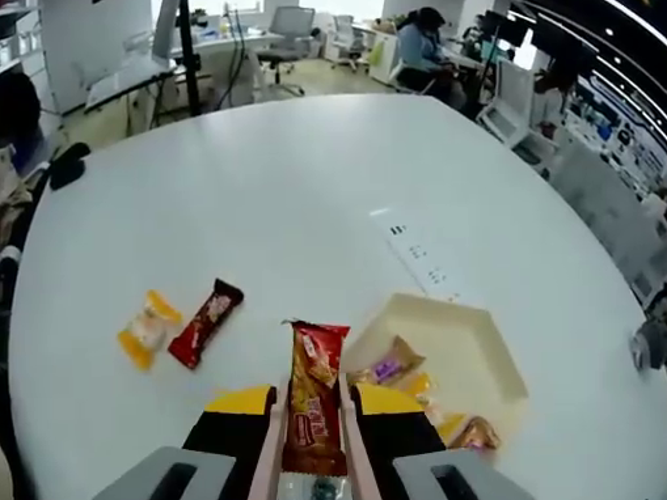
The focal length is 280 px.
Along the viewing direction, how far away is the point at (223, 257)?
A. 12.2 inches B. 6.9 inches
A. 12.2 inches
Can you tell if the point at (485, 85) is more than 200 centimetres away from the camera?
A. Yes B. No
A. Yes
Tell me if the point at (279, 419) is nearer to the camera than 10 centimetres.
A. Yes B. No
A. Yes
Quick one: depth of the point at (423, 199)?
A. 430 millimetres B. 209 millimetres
A. 430 millimetres
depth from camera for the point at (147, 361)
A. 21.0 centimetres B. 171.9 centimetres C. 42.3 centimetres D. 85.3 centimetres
A. 21.0 centimetres
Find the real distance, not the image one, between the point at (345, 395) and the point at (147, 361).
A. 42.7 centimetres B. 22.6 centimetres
B. 22.6 centimetres
